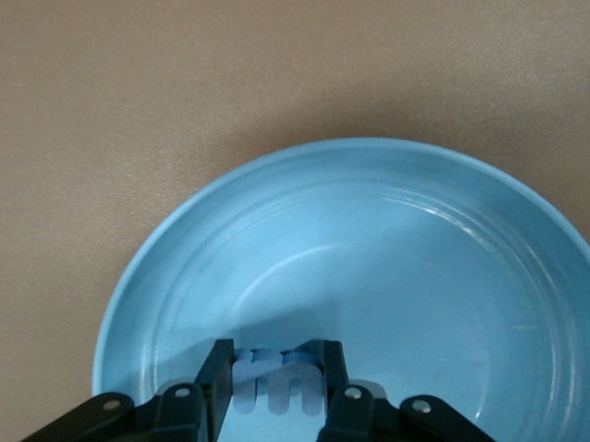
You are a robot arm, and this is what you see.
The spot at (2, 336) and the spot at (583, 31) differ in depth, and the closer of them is the spot at (583, 31).
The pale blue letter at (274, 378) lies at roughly 0.146 m from the camera.
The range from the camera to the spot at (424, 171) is 0.136 m.
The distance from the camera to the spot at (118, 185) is 0.160 m.
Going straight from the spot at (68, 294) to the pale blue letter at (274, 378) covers 0.097 m.
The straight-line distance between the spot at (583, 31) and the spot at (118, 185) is 0.194 m.
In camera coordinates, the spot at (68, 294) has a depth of 0.167 m.
